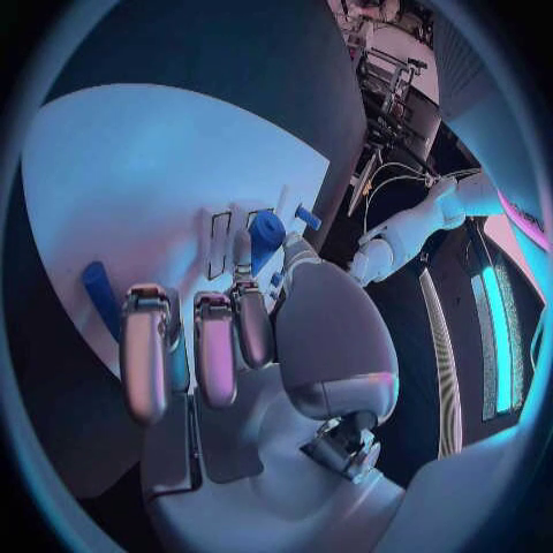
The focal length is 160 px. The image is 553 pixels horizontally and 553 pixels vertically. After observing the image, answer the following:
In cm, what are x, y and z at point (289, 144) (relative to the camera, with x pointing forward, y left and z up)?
(15.8, -2.0, 12.4)

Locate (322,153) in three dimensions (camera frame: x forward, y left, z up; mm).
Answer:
(237, -89, 175)

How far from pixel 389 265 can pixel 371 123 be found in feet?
1.44

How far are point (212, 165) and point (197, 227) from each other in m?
0.04

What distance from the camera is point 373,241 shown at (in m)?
0.34

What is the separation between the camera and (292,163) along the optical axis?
181mm

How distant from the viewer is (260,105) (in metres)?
0.10

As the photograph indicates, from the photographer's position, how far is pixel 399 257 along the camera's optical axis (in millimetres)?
329

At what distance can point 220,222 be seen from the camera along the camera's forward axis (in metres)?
0.12

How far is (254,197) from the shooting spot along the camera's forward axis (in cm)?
15.7

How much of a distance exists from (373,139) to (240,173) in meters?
0.69

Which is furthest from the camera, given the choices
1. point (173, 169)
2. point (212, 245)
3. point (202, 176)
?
point (212, 245)

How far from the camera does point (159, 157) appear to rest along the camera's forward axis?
0.215 feet

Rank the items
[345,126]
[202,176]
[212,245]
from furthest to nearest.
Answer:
[345,126] > [212,245] > [202,176]

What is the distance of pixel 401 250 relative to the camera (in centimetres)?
32.5

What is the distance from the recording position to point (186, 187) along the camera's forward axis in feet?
0.30

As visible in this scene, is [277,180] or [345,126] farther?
[345,126]

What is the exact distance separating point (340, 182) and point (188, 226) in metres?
0.49

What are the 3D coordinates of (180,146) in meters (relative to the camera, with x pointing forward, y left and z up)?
(0.073, 0.057, 0.064)

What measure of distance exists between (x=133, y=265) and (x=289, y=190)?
0.654 feet

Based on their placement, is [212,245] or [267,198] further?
[267,198]

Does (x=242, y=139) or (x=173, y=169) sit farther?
(x=242, y=139)

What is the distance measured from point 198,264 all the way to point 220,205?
49mm
